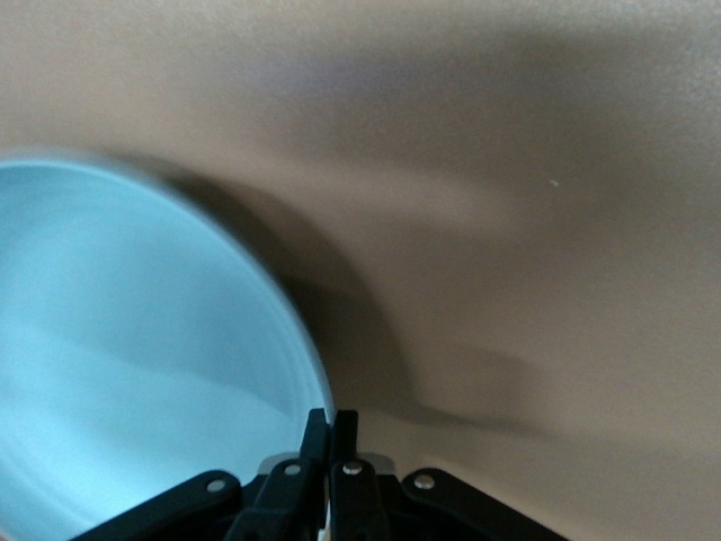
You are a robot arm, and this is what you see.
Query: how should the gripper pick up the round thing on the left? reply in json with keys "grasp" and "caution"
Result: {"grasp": "open the jaws and pinch the rim with one finger on each side", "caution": "grip gently and keep it level so it doesn't tip or slip"}
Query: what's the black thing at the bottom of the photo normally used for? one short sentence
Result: it's used for grasping and moving objects.
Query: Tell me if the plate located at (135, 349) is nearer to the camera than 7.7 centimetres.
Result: No.
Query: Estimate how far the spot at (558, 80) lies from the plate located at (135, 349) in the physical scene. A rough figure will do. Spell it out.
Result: Nineteen centimetres.
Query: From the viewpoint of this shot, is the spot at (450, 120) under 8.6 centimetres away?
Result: No.
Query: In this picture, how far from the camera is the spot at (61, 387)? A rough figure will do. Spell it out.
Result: Twenty centimetres.
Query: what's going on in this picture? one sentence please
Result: a black gripper with its jaws together is at the edge of a round, light blue dish on a plain beige-brown surface, with soft shadows falling across it.
